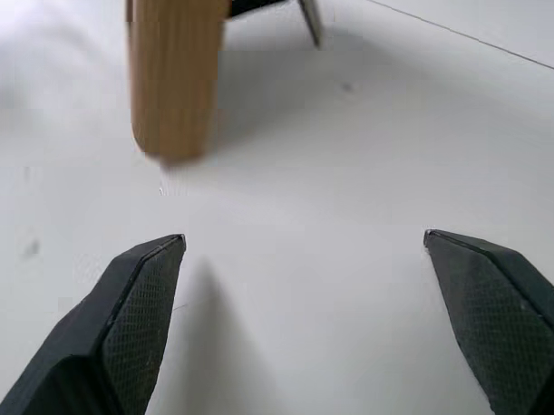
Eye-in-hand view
depth reading for the spot at x=169, y=180: 14.5 centimetres
the spot at x=32, y=240 depth: 12.8 centimetres
the spot at x=290, y=408 / the spot at x=169, y=180 distance: 9.6 centimetres
more distant of the spot at x=520, y=340 / the spot at x=448, y=286: the spot at x=448, y=286
sensor-to-spot at x=110, y=410 distance: 6.0 centimetres
the spot at x=462, y=331 depth from viewpoint: 8.2 centimetres
straight-line distance the spot at x=520, y=340 to the spot at x=462, y=331: 1.8 centimetres
